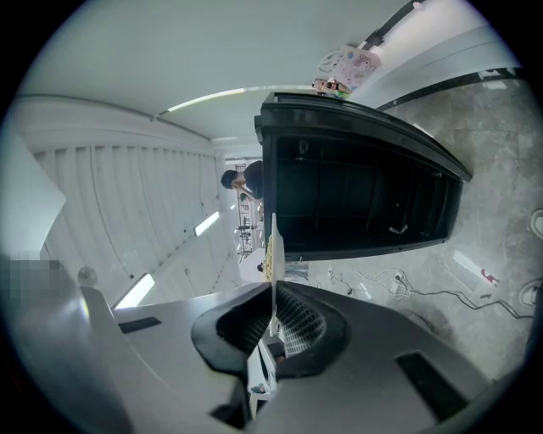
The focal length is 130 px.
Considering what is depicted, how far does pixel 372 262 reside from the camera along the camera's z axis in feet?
3.64

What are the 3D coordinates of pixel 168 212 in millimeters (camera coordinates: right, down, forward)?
(-2027, -93, 2058)

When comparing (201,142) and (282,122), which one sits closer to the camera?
(282,122)

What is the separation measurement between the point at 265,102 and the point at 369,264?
1.59 meters

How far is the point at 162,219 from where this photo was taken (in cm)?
189.9

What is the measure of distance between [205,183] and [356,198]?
389.1 centimetres

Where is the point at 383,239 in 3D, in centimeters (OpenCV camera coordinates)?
(43.3, 8.9, 41.1)

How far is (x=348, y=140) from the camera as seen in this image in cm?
26.5

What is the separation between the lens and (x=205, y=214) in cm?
350.7

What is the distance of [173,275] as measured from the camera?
6.639ft

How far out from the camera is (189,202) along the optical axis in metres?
2.76

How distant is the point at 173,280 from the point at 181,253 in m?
0.58

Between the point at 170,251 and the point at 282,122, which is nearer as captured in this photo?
the point at 282,122

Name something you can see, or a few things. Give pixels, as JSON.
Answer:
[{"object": "plate", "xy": [278, 247]}]

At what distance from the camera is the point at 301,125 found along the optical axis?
0.23 metres

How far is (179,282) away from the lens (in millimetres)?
2158

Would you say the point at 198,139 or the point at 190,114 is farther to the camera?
the point at 198,139

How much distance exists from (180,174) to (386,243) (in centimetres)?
333.7
